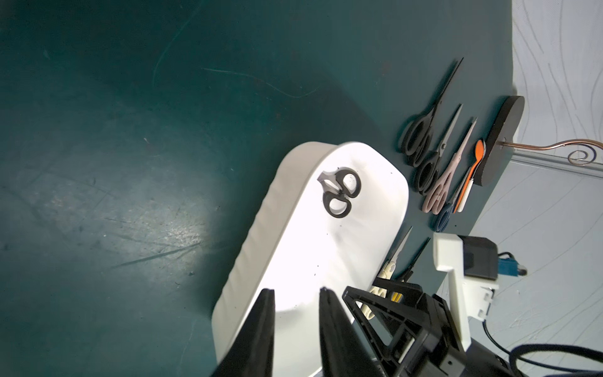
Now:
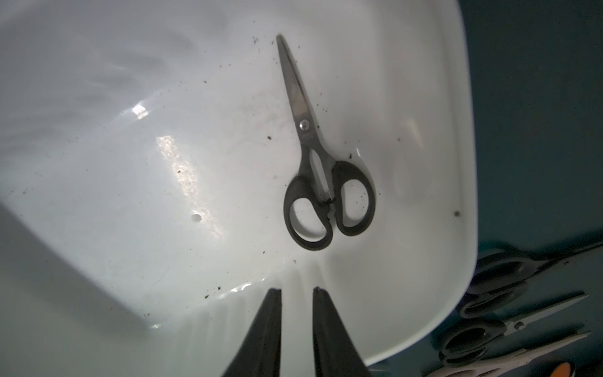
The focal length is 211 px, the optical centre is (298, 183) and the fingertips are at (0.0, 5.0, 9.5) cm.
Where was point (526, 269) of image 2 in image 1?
[426, 121]
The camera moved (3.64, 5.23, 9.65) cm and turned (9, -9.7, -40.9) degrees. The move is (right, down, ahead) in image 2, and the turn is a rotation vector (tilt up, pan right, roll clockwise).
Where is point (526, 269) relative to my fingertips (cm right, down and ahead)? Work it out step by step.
Match in image 1: (426, 121)
Lens distortion: small, but non-square pixels can throw off triangulation
Depth by eye ≈ 18.3 cm
Right of the camera ≈ 19.8 cm
Down from the camera ≈ 7.0 cm
From the fingertips = (right, down, depth) − fingertips = (19.8, 7.0, 18.3) − (0.0, 5.0, 9.5) = (19.8, 2.0, 8.8) cm
If I closed now, would that point be between the fingertips? no
